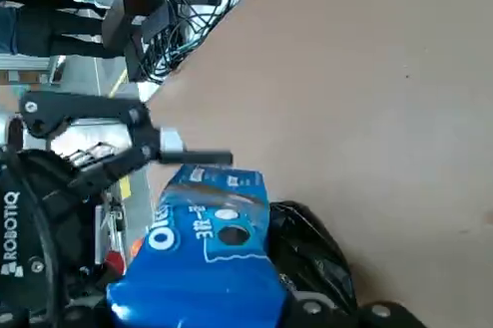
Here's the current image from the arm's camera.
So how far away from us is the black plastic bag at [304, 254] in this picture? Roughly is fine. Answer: Around 57 cm
